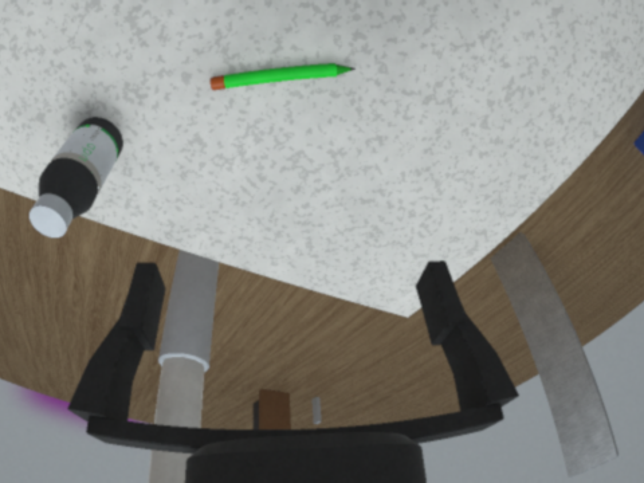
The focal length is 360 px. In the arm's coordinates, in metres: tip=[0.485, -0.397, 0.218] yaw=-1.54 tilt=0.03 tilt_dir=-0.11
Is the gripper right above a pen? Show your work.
Pen: pixel (278, 75)
Going straight down, the gripper lands at: (279, 85)
Offset right in the image ≈ -0.002 m
Offset up in the image ≈ 0.012 m
Image right, in the arm's axes = (cos(yaw), sin(yaw)) = (cos(-1.54), sin(-1.54)) = (0.031, -1.000)
Image up, in the arm's axes = (-sin(yaw), cos(yaw)) = (1.000, 0.031)
Move = offset right · image right + offset up · image up = -0.002 · (0.031, -1.000) + 0.012 · (1.000, 0.031) = (0.012, 0.002) m
New position = tip + move = (0.485, -0.397) + (0.012, 0.002) = (0.497, -0.395) m
Length of the move = √(0.012² + 0.002²) = 0.012 m
Lined up (within 0.02 m)? 0.012 < 0.02, so yes
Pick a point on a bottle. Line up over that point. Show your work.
Bottle: pixel (75, 176)
Going straight down, the gripper lands at: (279, 85)
Offset right in the image ≈ -0.146 m
Offset up in the image ≈ -0.026 m
Image right, in the arm's axes = (cos(yaw), sin(yaw)) = (cos(-1.54), sin(-1.54)) = (0.031, -1.000)
Image up, in the arm's axes = (-sin(yaw), cos(yaw)) = (1.000, 0.031)
Move = offset right · image right + offset up · image up = -0.146 · (0.031, -1.000) + (-0.026) · (1.000, 0.031) = (-0.031, 0.145) m
New position = tip + move = (0.485, -0.397) + (-0.031, 0.145) = (0.454, -0.252) m
Length of the move = √((-0.031)² + 0.145²) = 0.148 m
Lined up to begin with (within 0.02 m)? 0.148 ≥ 0.02, so no
